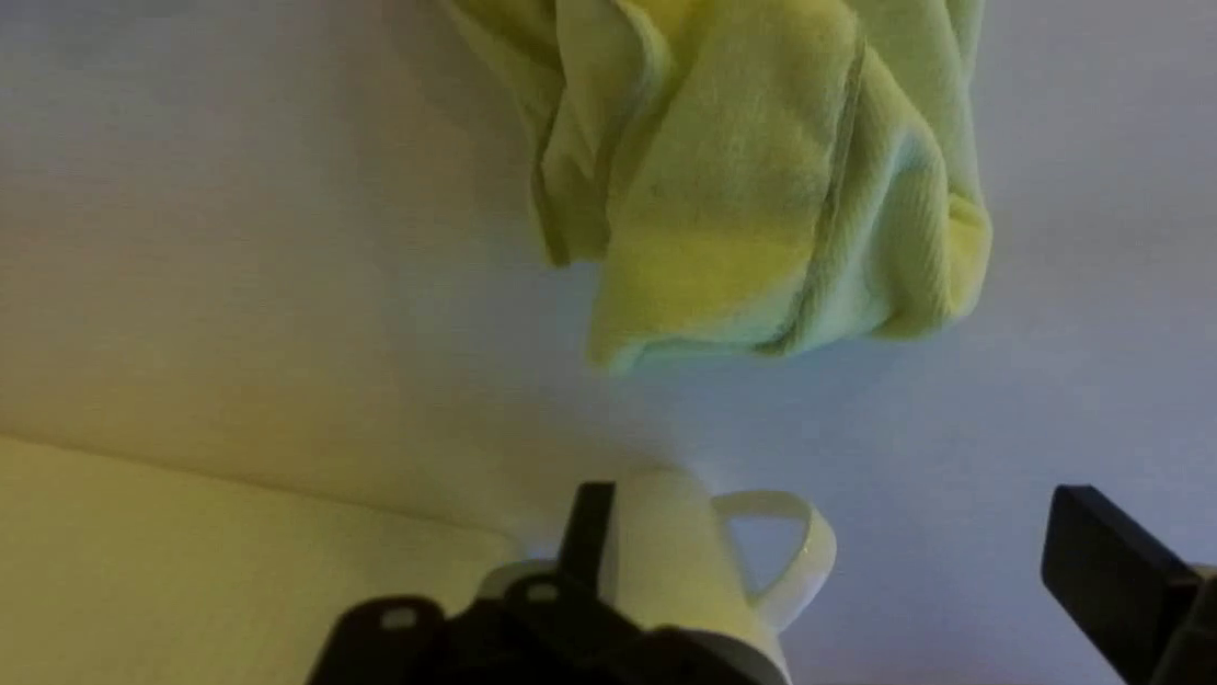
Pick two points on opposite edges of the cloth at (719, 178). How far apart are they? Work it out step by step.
True span ≈ 15.7 cm
Opposite edges: (532, 185), (976, 169)
Span in the image = √((976 - 532)² + (185 - 169)²) = 444 px
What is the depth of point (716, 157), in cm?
23.1
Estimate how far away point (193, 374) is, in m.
0.32
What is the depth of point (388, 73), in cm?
27.2
